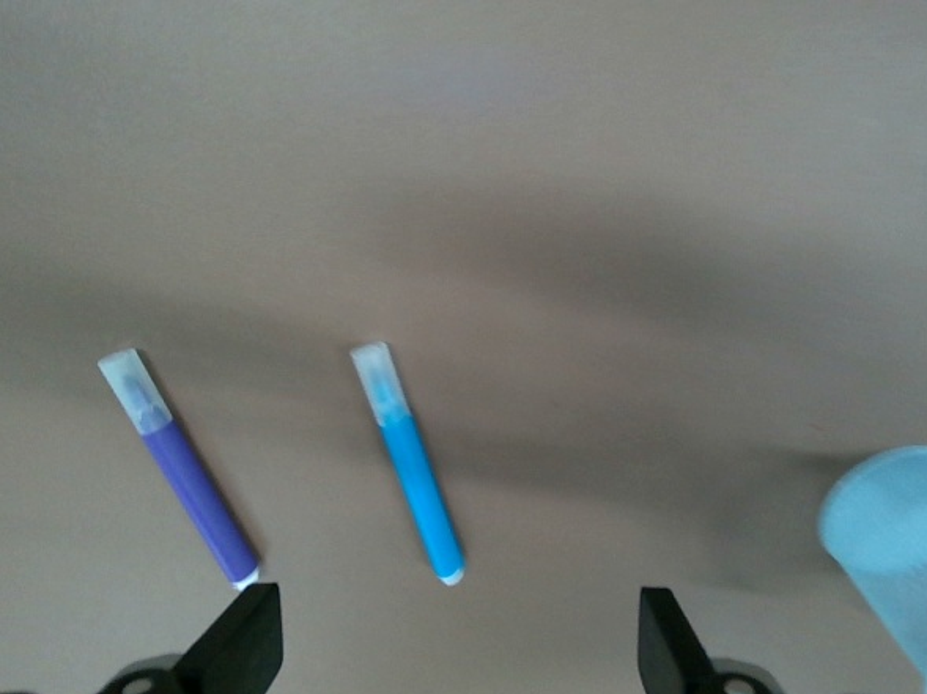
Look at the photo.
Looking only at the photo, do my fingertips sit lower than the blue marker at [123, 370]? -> yes
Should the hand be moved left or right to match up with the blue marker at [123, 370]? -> left
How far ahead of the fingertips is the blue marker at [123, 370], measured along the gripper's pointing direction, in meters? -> 0.103
